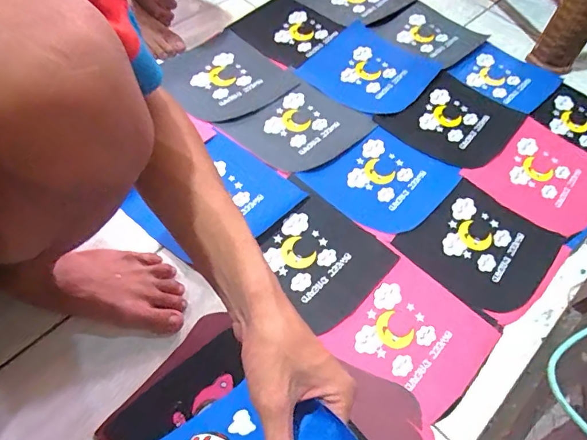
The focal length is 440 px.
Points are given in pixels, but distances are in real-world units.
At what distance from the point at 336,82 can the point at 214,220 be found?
1.960 ft

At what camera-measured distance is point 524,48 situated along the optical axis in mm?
990

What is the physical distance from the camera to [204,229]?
36.2 centimetres

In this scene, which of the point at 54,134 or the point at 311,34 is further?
the point at 311,34

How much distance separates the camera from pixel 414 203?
0.705m

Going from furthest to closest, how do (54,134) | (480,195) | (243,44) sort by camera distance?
(243,44), (480,195), (54,134)

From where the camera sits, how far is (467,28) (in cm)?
103.8

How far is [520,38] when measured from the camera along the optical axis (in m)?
0.996

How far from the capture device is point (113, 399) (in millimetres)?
536

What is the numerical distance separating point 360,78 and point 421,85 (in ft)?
0.405

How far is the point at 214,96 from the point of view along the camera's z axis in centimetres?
82.3

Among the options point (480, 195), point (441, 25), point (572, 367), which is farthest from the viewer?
point (441, 25)

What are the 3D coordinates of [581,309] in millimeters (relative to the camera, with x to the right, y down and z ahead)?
(398, 123, 603)

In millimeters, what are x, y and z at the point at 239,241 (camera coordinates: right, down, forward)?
(-43, 17, 349)

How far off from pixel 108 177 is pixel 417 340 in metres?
0.472

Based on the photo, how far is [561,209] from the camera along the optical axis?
0.719 meters

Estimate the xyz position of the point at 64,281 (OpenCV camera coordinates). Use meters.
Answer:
(-0.276, 0.074, 0.527)

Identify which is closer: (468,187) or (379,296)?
(379,296)

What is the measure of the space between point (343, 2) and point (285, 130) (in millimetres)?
481

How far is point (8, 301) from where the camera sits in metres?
0.558

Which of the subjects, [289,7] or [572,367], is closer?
[572,367]

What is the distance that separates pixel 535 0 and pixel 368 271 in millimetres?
871

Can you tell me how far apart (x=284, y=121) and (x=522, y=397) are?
0.561m
